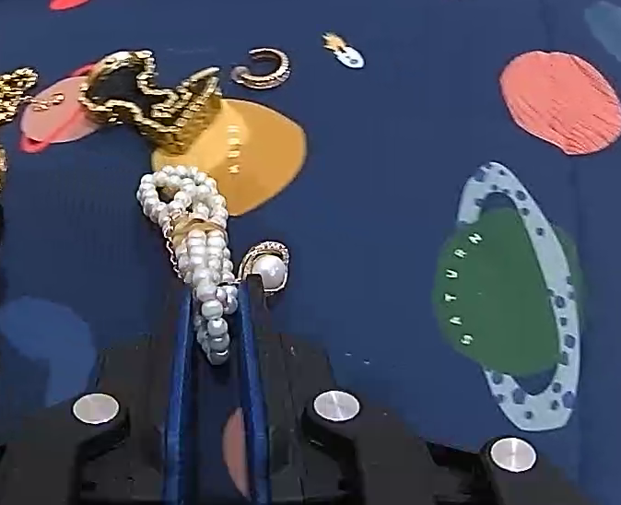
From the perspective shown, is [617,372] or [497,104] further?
[497,104]

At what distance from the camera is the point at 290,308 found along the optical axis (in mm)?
143

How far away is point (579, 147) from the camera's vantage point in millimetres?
168

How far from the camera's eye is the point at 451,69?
0.613ft

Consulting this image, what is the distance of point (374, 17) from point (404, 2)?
0.02 m

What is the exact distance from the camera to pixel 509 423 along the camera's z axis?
12.7 cm

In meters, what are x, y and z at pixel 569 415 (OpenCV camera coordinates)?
(0.064, 0.041, 0.126)

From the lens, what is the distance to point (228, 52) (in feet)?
0.63

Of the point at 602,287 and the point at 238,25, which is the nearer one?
the point at 602,287

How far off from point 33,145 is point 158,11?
7.7cm

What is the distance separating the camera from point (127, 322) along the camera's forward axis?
0.465 ft

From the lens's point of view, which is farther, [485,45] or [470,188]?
[485,45]

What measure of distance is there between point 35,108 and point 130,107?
0.05m

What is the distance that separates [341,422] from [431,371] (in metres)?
0.07

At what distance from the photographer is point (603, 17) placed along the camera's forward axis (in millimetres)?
204

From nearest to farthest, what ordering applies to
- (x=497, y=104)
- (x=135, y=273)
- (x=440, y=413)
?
(x=440, y=413), (x=135, y=273), (x=497, y=104)

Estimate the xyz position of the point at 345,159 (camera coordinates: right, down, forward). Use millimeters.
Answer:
(10, -27, 167)

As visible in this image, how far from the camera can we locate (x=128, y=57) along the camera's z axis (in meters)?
0.17

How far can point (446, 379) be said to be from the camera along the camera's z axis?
0.436ft

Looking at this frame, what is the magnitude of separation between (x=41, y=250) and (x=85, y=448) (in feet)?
0.34

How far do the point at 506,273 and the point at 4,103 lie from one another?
178 millimetres

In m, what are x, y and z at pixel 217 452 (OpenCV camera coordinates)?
(-0.020, 0.046, 0.125)

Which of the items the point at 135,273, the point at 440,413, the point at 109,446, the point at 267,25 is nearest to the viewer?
the point at 109,446
